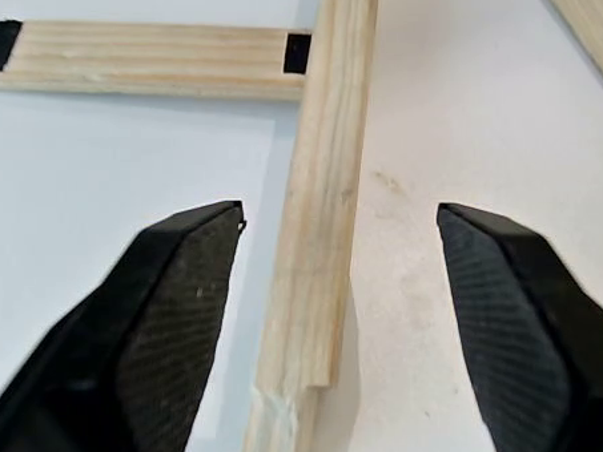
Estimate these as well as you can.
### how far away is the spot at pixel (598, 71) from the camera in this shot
16.1 cm

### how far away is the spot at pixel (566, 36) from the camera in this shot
16.5 cm

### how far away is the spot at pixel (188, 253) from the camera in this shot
7.4 cm

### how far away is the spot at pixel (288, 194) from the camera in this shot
12.1 cm

